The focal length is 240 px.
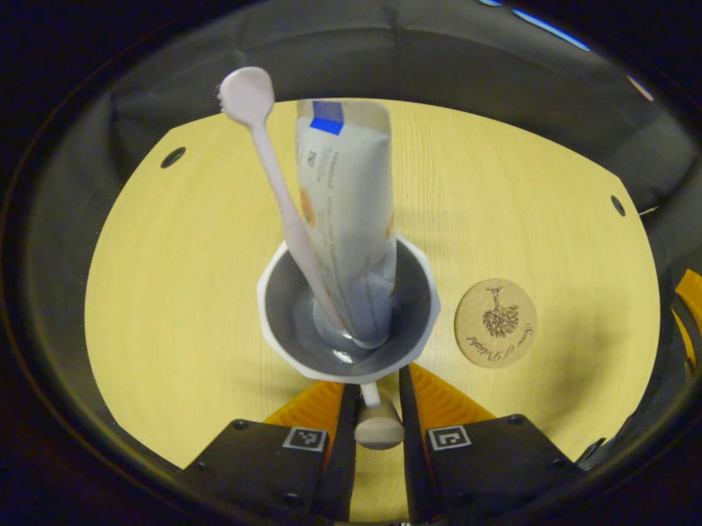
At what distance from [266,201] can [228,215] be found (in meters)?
0.05

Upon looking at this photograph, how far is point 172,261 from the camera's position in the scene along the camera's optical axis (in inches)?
9.28

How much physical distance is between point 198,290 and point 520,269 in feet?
1.17

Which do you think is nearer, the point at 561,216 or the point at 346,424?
the point at 346,424

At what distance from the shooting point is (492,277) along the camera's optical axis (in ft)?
0.66

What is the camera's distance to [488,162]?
0.836 feet

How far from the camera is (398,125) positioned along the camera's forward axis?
28.6 centimetres

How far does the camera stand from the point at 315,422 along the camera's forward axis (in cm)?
8.1

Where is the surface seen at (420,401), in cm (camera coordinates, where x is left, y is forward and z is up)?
(-3.3, 9.4, -8.0)

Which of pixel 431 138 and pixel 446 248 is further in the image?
pixel 431 138

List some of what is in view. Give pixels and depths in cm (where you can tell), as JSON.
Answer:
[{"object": "worktop", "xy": [181, 292], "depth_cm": 21.9}, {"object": "coaster", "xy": [496, 322], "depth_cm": 18.6}, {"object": "toothbrush", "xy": [273, 183]}, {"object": "cup", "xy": [348, 310]}]

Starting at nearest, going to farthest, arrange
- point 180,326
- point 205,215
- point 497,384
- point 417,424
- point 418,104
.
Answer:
point 417,424, point 497,384, point 180,326, point 205,215, point 418,104

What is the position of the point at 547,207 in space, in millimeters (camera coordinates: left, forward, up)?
(-266, 225, 89)

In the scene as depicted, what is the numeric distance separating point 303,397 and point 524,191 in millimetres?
351

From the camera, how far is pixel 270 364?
0.19 meters

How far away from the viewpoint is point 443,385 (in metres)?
0.11

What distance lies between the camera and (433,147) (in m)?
0.27

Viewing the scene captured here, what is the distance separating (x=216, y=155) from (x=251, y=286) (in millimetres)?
272
